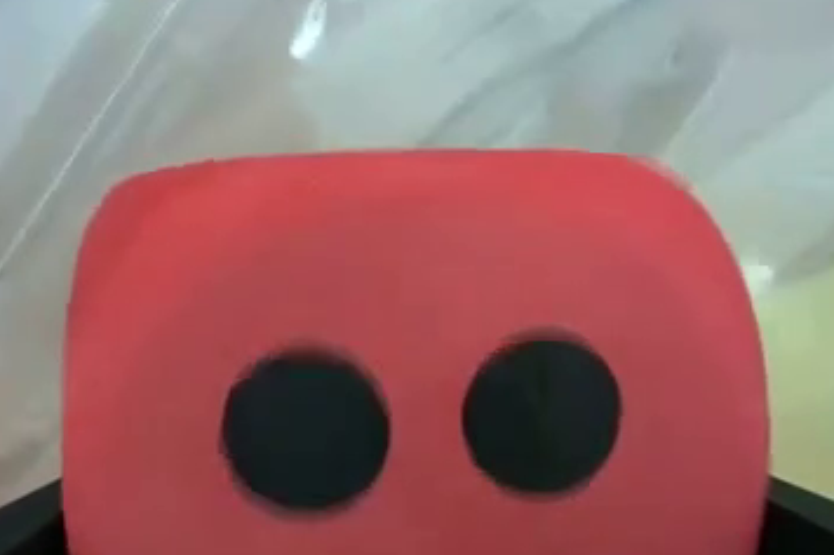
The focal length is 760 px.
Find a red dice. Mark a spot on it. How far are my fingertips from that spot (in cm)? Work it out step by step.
Where the fingertips would meet: at (403, 491), depth ≈ 11.0 cm
Red dice: at (417, 447), depth ≈ 7.7 cm
Forward = object depth - fingertip depth = 7.7 - 11.0 = -3.3 cm
Right of the fingertips ≈ -0.2 cm
Down from the fingertips ≈ -1.0 cm
Distance = sqrt(forward^2 + right^2 + down^2) = sqrt((-3.3)^2 + (-0.2)^2 + (-1.0)^2) = 3.5 cm
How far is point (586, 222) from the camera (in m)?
0.075
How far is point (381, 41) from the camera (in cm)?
17.2
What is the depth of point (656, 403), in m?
0.078
